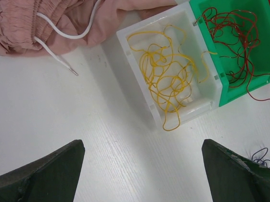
how far r the fingers from the pink cloth at (10, 24)
Use millimetres. Roughly is fine. Tell me briefly.
It's 282 millimetres.
Figure out the distance from the fingertips to the white bin at (188, 109). Use millimetres. Roughly is fine. Tell me briefly.
Around 229 millimetres, I'd say.
